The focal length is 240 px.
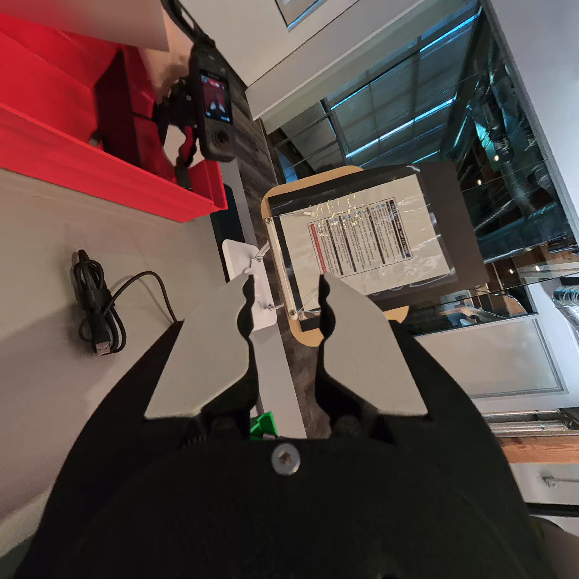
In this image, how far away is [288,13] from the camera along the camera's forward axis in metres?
2.478

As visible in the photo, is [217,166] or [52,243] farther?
[217,166]

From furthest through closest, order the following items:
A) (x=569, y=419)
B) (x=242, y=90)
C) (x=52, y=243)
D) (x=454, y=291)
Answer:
(x=569, y=419), (x=242, y=90), (x=454, y=291), (x=52, y=243)

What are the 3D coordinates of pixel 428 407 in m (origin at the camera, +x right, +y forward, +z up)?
(0.036, 0.064, -0.031)

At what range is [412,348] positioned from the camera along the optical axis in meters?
0.081

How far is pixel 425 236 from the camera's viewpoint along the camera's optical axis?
467 mm

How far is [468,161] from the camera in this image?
4.997m

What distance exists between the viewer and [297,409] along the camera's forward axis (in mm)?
655

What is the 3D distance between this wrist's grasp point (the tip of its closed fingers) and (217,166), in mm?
385

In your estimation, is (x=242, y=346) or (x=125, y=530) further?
(x=242, y=346)

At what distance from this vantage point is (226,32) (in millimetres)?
2448

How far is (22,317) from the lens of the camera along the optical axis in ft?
0.806

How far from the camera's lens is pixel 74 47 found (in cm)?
32.5

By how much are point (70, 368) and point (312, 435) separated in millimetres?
2228

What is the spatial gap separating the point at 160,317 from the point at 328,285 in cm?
34.6

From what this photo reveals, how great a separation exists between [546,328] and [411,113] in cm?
414.3

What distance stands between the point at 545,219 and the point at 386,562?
4479 mm

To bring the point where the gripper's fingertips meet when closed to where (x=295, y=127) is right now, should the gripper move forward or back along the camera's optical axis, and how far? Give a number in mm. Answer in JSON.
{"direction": "forward", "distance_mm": 3623}

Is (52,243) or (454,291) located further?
(454,291)

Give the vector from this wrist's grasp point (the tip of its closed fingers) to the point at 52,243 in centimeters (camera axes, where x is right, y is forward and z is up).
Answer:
(-27.6, 13.9, 4.7)

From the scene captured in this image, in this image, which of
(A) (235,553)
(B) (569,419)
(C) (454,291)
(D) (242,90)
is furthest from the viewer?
(B) (569,419)

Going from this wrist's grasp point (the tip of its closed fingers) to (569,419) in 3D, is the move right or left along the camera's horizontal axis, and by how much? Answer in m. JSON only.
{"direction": "right", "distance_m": 3.743}

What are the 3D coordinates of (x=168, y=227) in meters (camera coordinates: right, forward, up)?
(-0.219, 0.439, 0.112)

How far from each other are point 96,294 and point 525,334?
14.430ft

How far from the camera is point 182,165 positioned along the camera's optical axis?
42.6 centimetres

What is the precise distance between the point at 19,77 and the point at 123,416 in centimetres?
47.5

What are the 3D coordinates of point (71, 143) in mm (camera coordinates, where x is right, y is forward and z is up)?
(-217, 241, 145)
